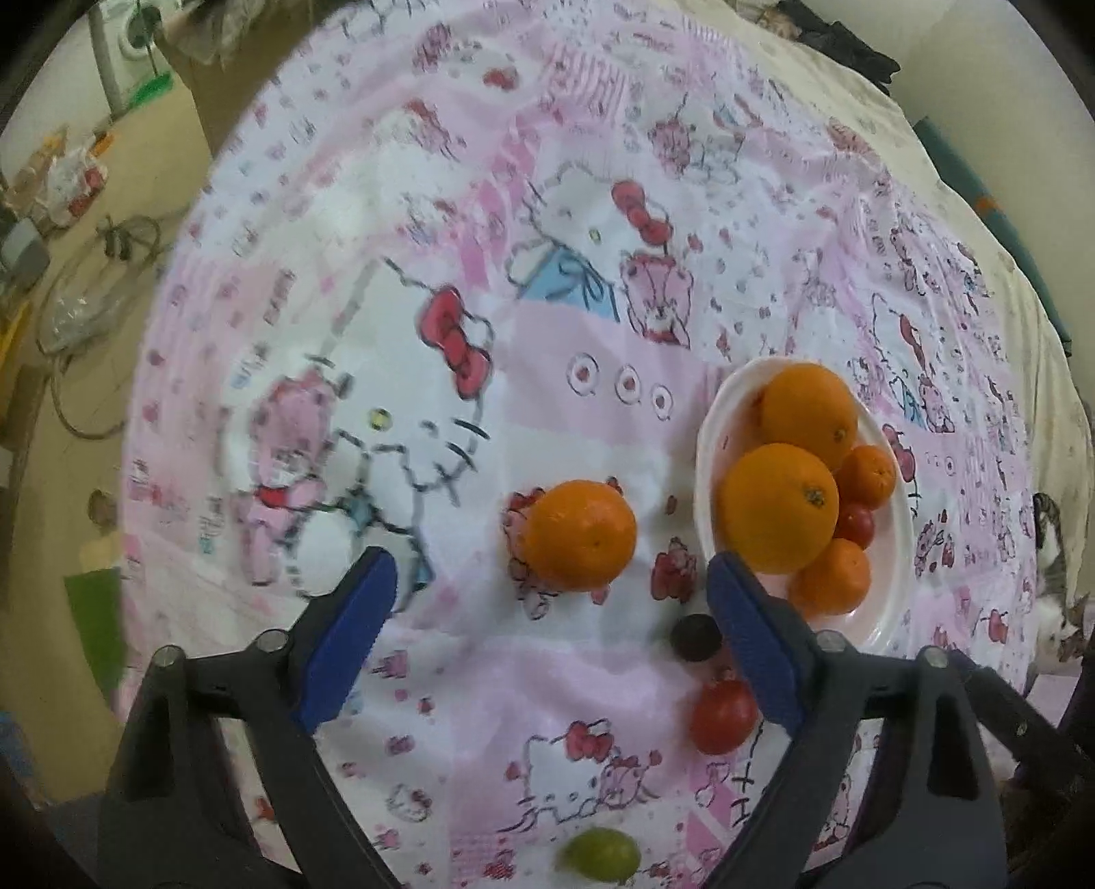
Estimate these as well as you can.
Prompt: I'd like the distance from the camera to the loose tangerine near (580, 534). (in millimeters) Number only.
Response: 144

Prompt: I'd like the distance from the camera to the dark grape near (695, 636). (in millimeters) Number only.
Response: 163

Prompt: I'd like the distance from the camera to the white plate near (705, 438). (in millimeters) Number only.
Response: 188

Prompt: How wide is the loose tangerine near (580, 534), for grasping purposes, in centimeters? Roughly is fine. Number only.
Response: 4

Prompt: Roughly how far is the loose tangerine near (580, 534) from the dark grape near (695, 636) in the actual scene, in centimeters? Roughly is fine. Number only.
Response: 8

